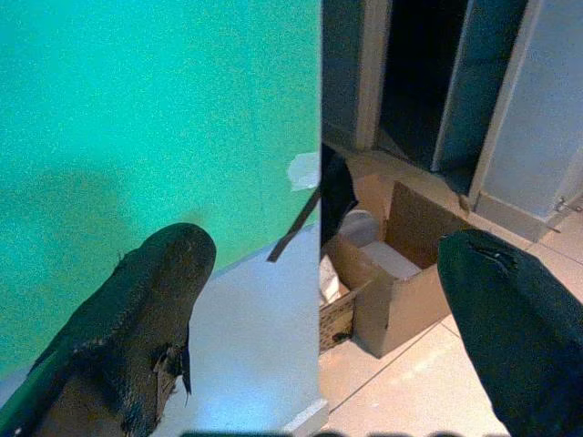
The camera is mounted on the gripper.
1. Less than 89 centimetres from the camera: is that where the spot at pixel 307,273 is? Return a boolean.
True
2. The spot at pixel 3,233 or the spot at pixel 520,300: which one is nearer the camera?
The spot at pixel 520,300.
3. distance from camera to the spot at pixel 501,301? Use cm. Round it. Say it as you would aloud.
Seven centimetres.
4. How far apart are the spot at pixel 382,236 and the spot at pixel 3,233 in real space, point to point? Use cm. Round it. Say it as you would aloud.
One hundred five centimetres.
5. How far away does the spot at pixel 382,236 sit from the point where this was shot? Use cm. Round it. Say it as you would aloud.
One hundred eighteen centimetres.
